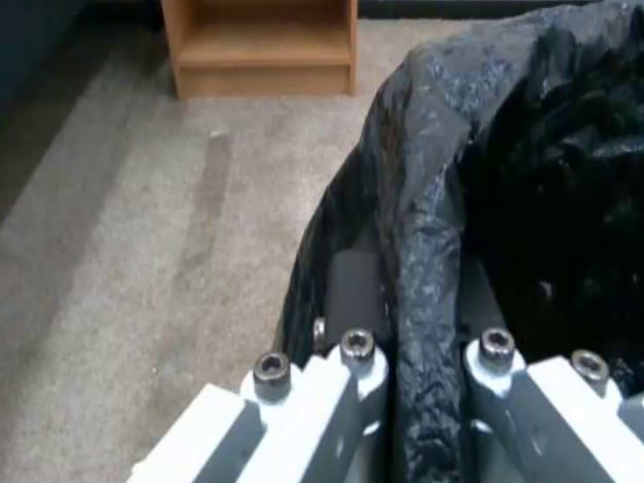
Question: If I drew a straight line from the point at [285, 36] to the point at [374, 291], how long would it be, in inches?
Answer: 39.3 inches

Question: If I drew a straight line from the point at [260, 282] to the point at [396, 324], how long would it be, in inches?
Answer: 21.7 inches

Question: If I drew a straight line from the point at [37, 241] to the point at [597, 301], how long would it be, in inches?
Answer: 29.4 inches

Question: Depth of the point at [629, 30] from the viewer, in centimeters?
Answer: 15.4 centimeters

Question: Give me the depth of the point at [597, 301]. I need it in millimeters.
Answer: 230 millimeters

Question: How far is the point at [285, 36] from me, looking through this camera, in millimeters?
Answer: 1027 millimeters

